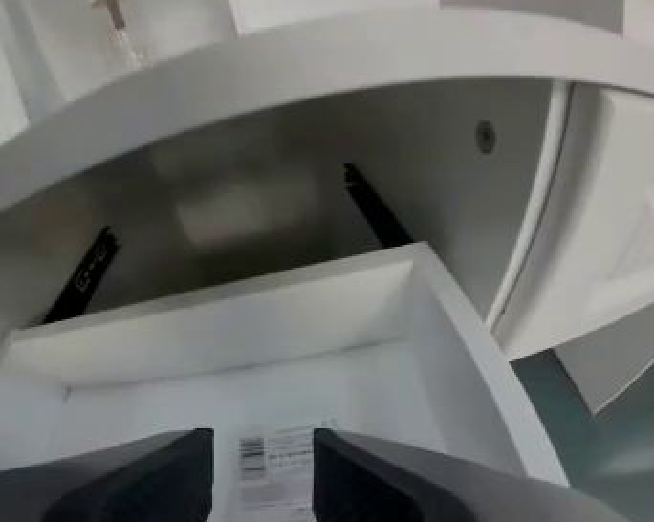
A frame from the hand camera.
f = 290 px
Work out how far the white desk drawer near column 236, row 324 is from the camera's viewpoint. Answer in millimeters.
172
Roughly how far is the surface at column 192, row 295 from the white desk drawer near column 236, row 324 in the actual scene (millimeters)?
33
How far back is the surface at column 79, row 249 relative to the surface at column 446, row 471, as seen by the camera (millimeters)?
226
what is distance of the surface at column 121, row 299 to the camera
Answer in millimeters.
366
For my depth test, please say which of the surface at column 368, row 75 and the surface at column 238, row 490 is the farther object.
surface at column 238, row 490
